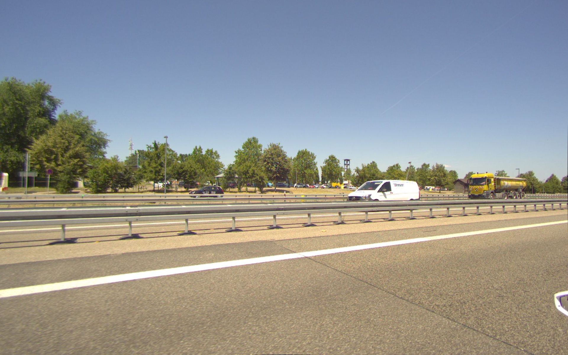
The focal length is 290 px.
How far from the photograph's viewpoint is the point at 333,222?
33.5 ft

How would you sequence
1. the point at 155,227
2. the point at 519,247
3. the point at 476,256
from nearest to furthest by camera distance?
the point at 476,256 < the point at 519,247 < the point at 155,227

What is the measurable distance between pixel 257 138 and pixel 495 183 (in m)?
51.6

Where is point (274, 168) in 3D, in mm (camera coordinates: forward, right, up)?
(48661, -1880, 1739)

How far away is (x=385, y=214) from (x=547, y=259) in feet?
24.1

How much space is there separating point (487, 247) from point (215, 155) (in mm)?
75368

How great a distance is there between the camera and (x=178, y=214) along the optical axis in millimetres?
7322

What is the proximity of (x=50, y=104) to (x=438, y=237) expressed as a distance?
69166 millimetres

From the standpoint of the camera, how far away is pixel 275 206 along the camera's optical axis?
879cm

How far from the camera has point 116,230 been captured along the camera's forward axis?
7.85 meters

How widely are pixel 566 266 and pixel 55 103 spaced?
70.0 meters

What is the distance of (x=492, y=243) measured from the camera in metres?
7.27

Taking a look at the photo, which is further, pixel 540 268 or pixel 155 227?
pixel 155 227

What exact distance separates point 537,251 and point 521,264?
5.19ft

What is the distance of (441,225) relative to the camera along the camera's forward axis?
387 inches

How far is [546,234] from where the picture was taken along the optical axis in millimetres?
8779

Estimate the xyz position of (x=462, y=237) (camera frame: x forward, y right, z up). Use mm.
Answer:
(7781, 4700, -1493)

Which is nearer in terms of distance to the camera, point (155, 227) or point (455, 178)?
point (155, 227)

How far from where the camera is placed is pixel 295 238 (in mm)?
7107

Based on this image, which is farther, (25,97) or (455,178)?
(455,178)

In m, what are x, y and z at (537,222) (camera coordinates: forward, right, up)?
(11.56, 10.00, -1.62)

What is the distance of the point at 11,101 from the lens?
4898 centimetres

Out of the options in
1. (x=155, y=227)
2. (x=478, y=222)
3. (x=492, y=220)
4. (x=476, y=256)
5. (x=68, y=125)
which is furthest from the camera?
(x=68, y=125)
